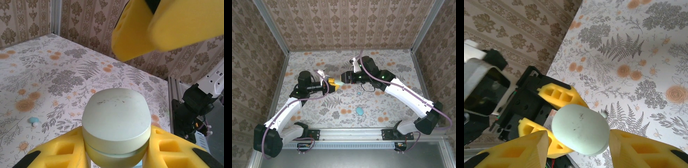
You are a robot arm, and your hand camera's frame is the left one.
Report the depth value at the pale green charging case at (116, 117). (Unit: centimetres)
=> About 7.3 centimetres
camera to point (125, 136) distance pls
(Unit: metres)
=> About 0.063 metres
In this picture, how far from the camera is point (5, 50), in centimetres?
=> About 53.4 centimetres
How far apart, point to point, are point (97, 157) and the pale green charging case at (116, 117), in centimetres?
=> About 2.2 centimetres
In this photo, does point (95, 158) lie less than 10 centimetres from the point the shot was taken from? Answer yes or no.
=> Yes
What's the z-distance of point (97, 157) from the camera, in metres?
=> About 0.068 metres
